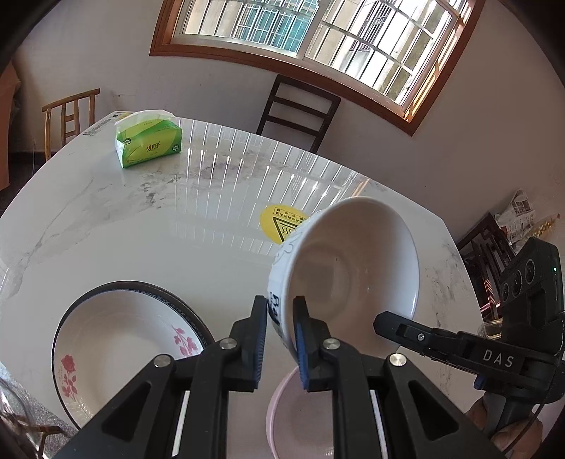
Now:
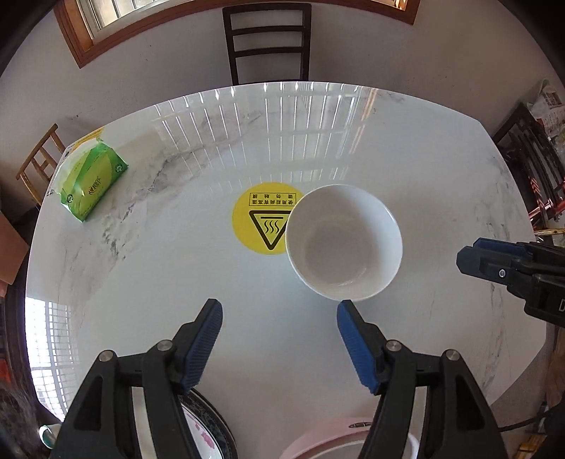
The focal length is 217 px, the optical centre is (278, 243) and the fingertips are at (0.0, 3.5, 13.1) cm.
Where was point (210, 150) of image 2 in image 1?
[251, 171]
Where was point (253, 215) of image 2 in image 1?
[275, 220]
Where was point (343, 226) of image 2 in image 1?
[343, 249]
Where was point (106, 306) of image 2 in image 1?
[120, 236]
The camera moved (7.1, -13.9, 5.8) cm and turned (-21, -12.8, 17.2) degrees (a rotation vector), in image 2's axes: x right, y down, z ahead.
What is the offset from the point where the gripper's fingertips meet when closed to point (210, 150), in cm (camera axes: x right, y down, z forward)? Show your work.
Match in image 1: (251, 171)
Lens distortion: too large to triangulate
Estimated depth: about 30.2 cm
Right of the camera: about -10.6 cm
Down from the camera: about -14.4 cm
Offset = (right, down, depth) - fingertips = (-10.6, -14.4, 30.2) - (0.0, 3.5, 13.1) = (-10.6, -17.9, 17.1) cm
Between the fingers? no
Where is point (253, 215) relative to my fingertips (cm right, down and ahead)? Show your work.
Match in image 1: (275, 220)
Lens distortion: small
Without the rotation = (275, 220) rotated by (21, 12.8, -17.2) degrees = (306, 126)
Disparity in y = 126 - 215 = -89 px
Pixels from centre = 126 - 243 = -117 px
Depth = (focal length * move down - pixels from centre * move ahead) / disparity = (217 * (-13.9) - (-117) * 5.8) / (-89) = (-3016.3 - (-678.6)) / (-89) = -2337.7 / (-89) = 26.3 cm
Right of the camera = (x - centre x) * depth / focal length = (253 - 278) * 26.3 / 217 = -3.0 cm
Down from the camera = (y - centre y) * depth / focal length = (215 - 243) * 26.3 / 217 = -3.4 cm
Offset = (right, down, depth) - fingertips = (-3.0, -3.4, 26.3) - (0.0, 3.5, 13.1) = (-3.0, -6.9, 13.2) cm
Between the fingers? no
